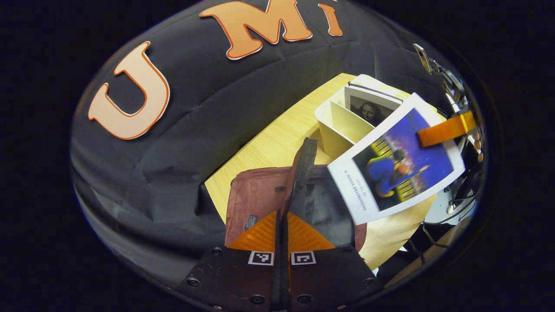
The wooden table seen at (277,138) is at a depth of 24.1 inches.
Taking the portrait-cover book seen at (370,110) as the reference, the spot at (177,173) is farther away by 5.6 inches.
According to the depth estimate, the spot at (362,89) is 10.4 inches from the camera.
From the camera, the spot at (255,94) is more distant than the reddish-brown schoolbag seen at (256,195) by 3.2 inches.
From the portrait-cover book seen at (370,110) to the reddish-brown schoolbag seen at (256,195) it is 16.2 inches.
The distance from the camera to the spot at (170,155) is 14.2 inches.
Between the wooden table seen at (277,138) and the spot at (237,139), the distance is 6.9 inches.
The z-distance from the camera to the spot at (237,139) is 22.5 inches.
